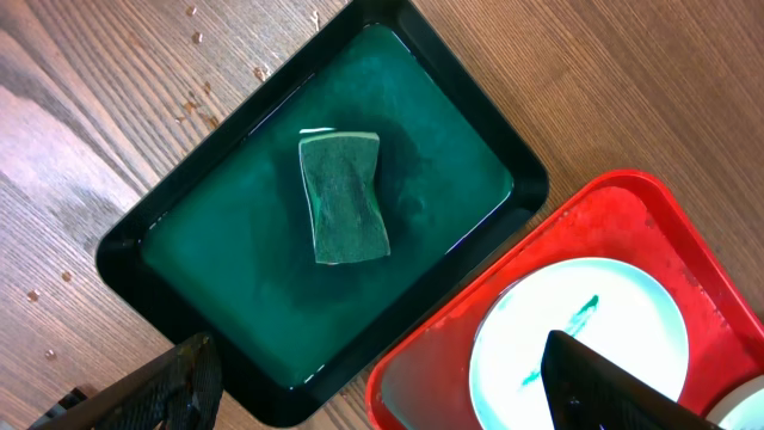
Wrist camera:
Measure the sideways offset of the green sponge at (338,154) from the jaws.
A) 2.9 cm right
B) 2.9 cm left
B
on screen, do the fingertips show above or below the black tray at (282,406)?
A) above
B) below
A
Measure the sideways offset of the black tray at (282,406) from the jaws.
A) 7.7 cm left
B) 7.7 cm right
A
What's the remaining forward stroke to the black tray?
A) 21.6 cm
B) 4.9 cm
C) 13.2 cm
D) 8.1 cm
C
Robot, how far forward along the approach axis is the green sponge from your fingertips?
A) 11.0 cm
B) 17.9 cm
B
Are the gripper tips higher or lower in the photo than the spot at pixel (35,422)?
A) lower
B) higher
B
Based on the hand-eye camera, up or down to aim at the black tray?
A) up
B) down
B
